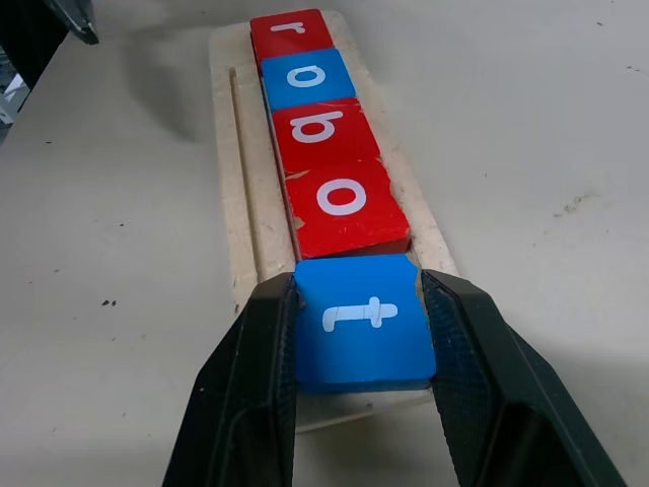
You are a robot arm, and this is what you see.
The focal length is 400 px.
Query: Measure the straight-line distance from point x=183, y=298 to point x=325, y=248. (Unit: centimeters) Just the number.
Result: 4.4
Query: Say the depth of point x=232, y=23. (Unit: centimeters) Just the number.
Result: 18.9
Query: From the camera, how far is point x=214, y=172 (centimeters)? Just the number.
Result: 13.8
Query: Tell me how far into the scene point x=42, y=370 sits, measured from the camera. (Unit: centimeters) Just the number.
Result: 10.5
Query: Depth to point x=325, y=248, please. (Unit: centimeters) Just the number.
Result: 10.3
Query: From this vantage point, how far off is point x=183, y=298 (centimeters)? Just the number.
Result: 11.3
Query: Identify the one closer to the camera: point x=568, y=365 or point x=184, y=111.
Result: point x=568, y=365
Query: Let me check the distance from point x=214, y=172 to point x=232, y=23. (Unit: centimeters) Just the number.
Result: 9.5
